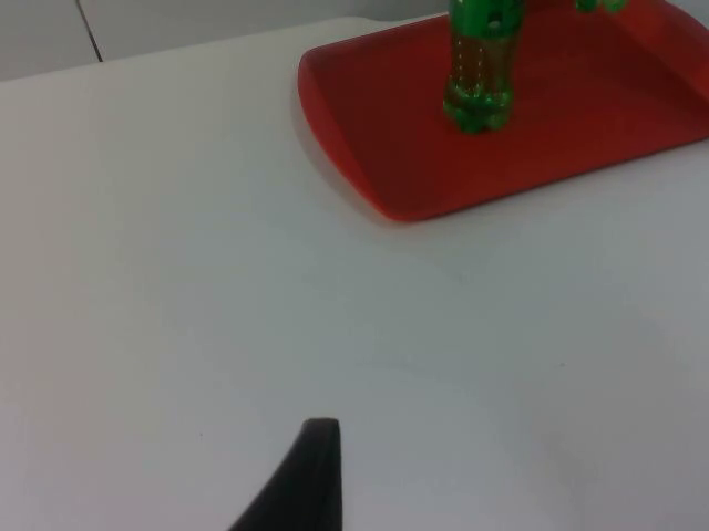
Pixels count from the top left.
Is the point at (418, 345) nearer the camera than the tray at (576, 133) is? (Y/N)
Y
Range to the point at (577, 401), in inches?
roughly 17.2 in
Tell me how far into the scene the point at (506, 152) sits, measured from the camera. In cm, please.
roughly 58.6 cm
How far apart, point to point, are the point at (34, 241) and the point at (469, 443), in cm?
roughly 37.3 cm
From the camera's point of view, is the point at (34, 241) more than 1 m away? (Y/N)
N
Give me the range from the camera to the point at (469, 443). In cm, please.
roughly 42.2 cm
